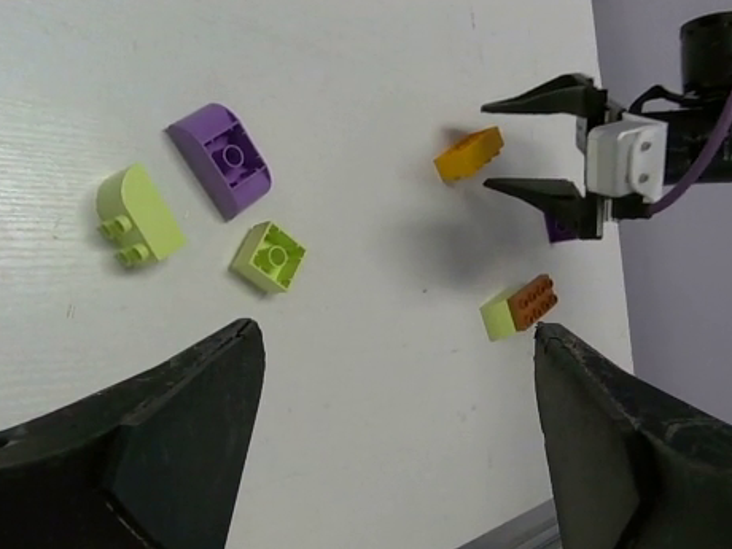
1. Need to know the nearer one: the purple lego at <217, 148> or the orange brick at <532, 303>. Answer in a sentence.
Pretty sure it's the purple lego.
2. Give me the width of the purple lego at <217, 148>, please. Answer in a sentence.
I'd put it at 3.8 cm.
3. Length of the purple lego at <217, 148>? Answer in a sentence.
My estimate is 5.9 cm.
